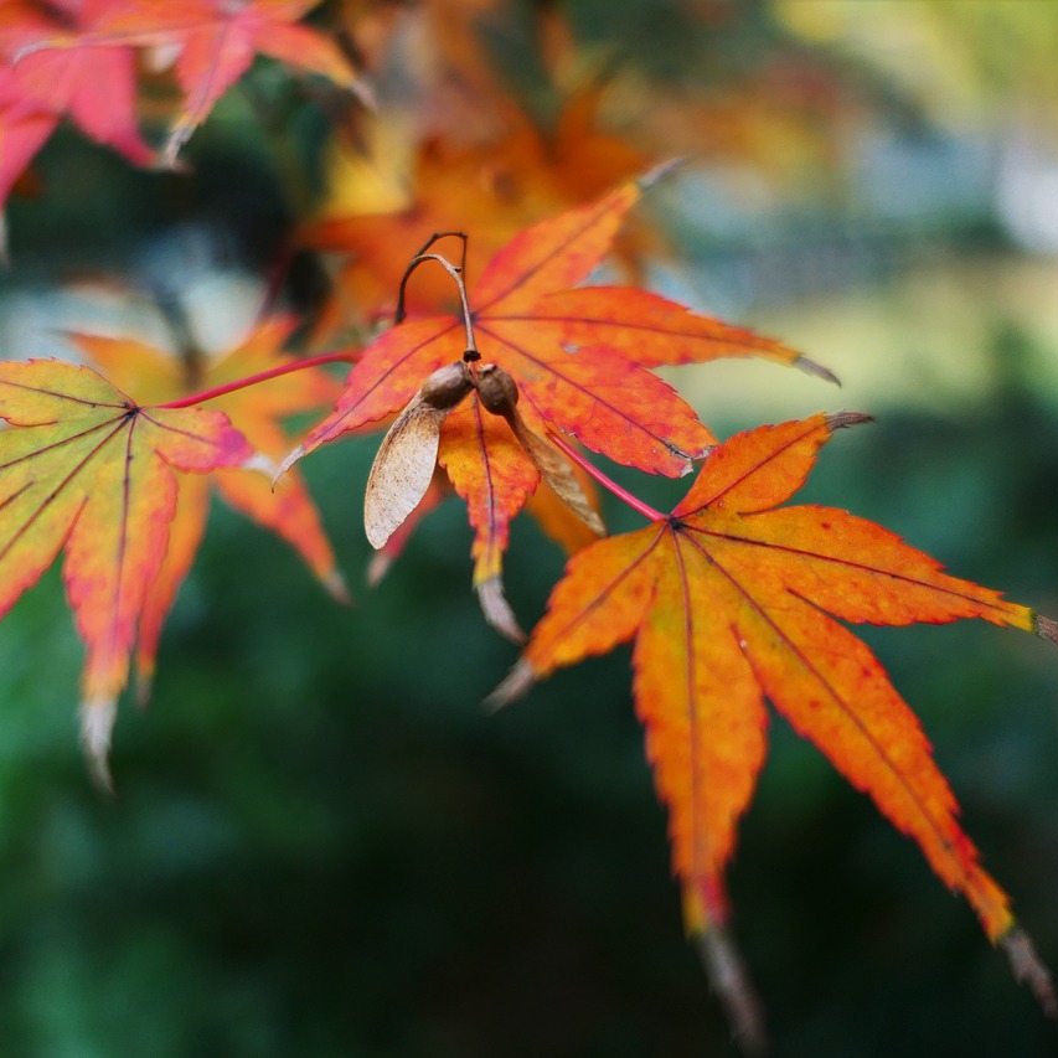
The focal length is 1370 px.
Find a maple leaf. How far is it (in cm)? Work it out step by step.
Pixel: (777, 646)
Endpoints: (657, 514), (1048, 1005)
Apparent size = √((1048 − 657)² + (1005 − 514)²) = 628 px
Physical size ≈ 4.9 cm
Distance from the camera = focal length × physical size ÷ apparent size = 1370 × 4.9 ÷ 628 = 10.7 cm
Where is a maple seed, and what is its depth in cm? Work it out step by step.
Pixel: (411, 453)
Endpoints: (368, 542), (457, 361)
Apparent size = √((457 − 368)² + (542 − 361)²) = 202 px
Physical size ≈ 1.6 cm
Distance from the camera = focal length × physical size ÷ apparent size = 1370 × 1.6 ÷ 202 = 10.9 cm
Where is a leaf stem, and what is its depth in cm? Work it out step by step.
Pixel: (261, 378)
Endpoints: (153, 406), (359, 352)
Apparent size = √((359 − 153)² + (406 − 352)²) = 213 px
Physical size ≈ 1.9 cm
Distance from the camera = focal length × physical size ÷ apparent size = 1370 × 1.9 ÷ 213 = 12.2 cm
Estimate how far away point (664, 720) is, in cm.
10.3
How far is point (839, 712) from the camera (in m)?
0.105
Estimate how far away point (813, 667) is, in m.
0.107
